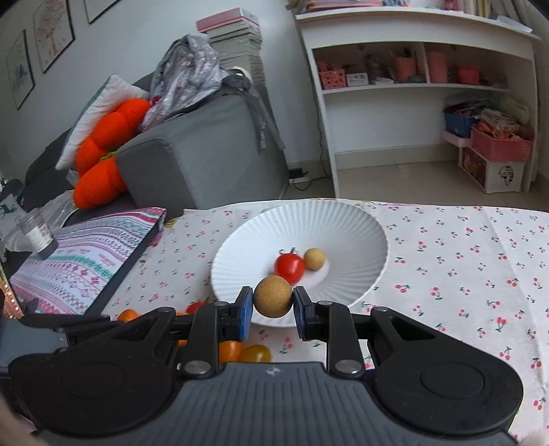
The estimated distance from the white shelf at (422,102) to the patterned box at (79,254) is 58 in.
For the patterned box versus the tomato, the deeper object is the patterned box.
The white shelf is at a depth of 40 in.
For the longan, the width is 1 in.
